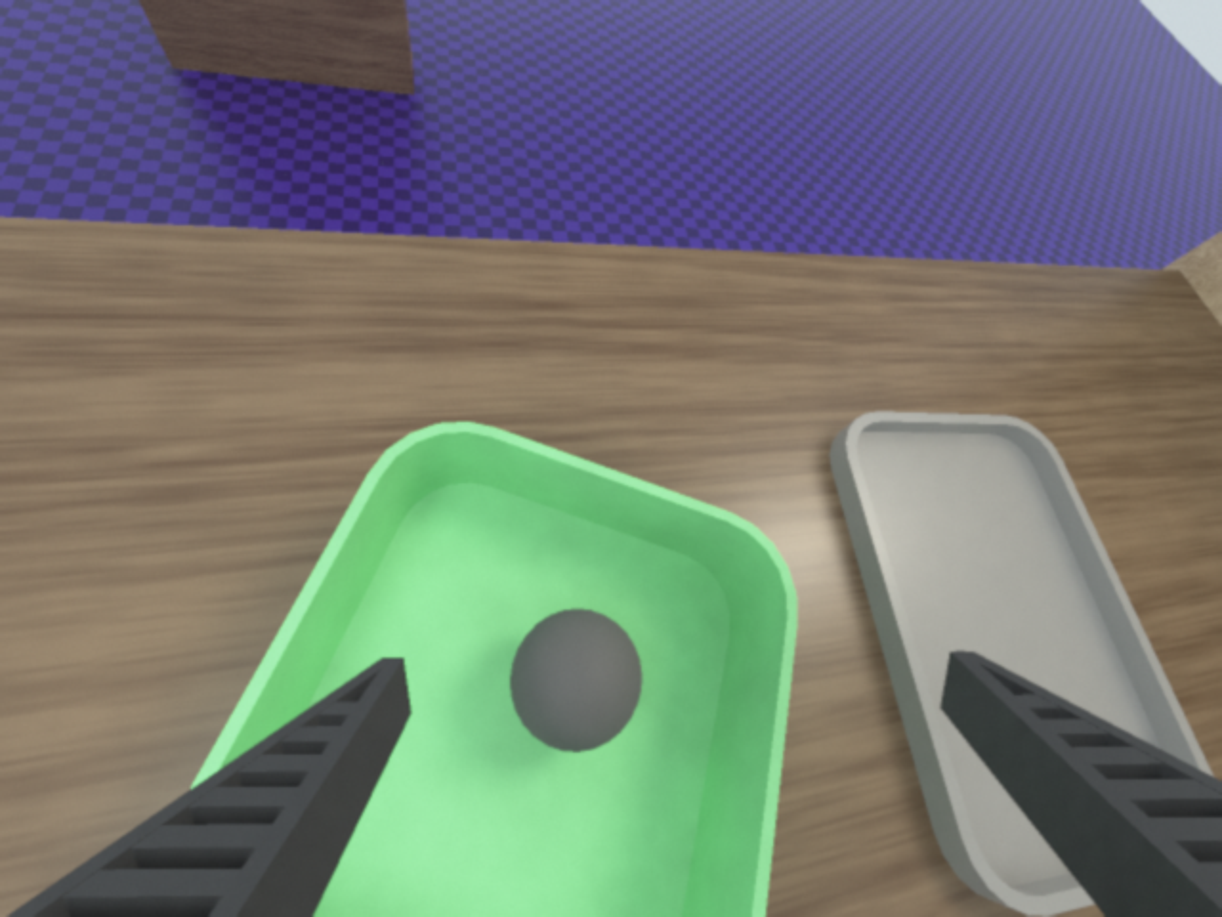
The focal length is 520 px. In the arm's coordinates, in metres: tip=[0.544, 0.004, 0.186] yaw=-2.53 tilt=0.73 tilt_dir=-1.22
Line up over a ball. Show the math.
Ball: at (575, 681)
Going straight down, the gripper lands at: (577, 691)
Offset right in the picture ~ -0.001 m
Offset up in the picture ~ 0.004 m
Picture right, in the arm's axes = (cos(yaw), sin(yaw)) = (cos(-2.53), sin(-2.53)) = (-0.819, -0.574)
Picture up, in the arm's axes = (-sin(yaw), cos(yaw)) = (0.574, -0.819)
Move = offset right * picture right + offset up * picture up = -0.001 * (-0.819, -0.574) + 0.004 * (0.574, -0.819) = (0.003, -0.003) m
Target = tip + move = (0.544, 0.004) + (0.003, -0.003) = (0.547, 0.001) m
Length of the move = sqrt(0.003**2 + (-0.003)**2) = 0.004 m
Lined up already (within 0.02 m)? 0.004 < 0.02, so yes
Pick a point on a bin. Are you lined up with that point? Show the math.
Bin: at (464, 759)
Going straight down, the gripper lands at: (577, 691)
Offset right in the picture ~ -0.040 m
Offset up in the picture ~ -0.026 m
Picture right, in the arm's axes = (cos(yaw), sin(yaw)) = (cos(-2.53), sin(-2.53)) = (-0.819, -0.574)
Picture up, in the arm's axes = (-sin(yaw), cos(yaw)) = (0.574, -0.819)
Move = offset right * picture right + offset up * picture up = -0.040 * (-0.819, -0.574) + (-0.026) * (0.574, -0.819) = (0.018, 0.044) m
Target = tip + move = (0.544, 0.004) + (0.018, 0.044) = (0.562, 0.048) m
Length of the move = sqrt(0.018**2 + 0.044**2) = 0.048 m
Lined up (within 0.02 m)? 0.048 >= 0.02, so no
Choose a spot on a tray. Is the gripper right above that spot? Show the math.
Tray: at (1003, 598)
Going straight down, the gripper lands at: (577, 691)
Offset right in the picture ~ 0.274 m
Offset up in the picture ~ 0.052 m
Picture right, in the arm's axes = (cos(yaw), sin(yaw)) = (cos(-2.53), sin(-2.53)) = (-0.819, -0.574)
Picture up, in the arm's axes = (-sin(yaw), cos(yaw)) = (0.574, -0.819)
Move = offset right * picture right + offset up * picture up = 0.274 * (-0.819, -0.574) + 0.052 * (0.574, -0.819) = (-0.195, -0.200) m
Target = tip + move = (0.544, 0.004) + (-0.195, -0.200) = (0.349, -0.196) m
Length of the move = sqrt((-0.195)**2 + (-0.200)**2) = 0.279 m
Lined up (within 0.02 m)? 0.279 >= 0.02, so no
